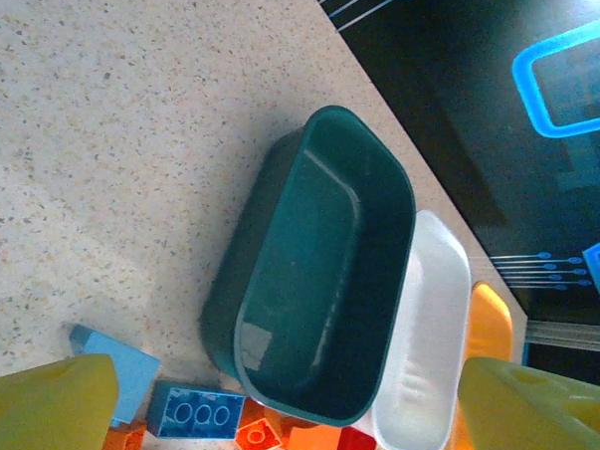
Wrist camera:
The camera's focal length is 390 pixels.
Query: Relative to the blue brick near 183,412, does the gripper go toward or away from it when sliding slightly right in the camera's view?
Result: away from
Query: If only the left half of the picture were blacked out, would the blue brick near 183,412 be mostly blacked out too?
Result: yes
